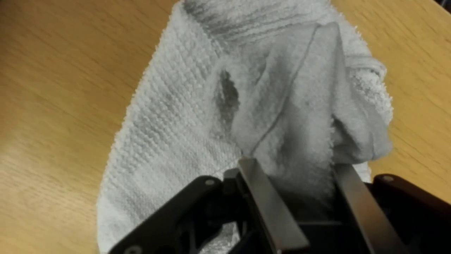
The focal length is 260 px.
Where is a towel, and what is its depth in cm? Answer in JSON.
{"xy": [260, 88], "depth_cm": 13.1}
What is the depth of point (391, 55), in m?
0.164
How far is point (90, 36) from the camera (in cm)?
15.5
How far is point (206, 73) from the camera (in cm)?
15.6
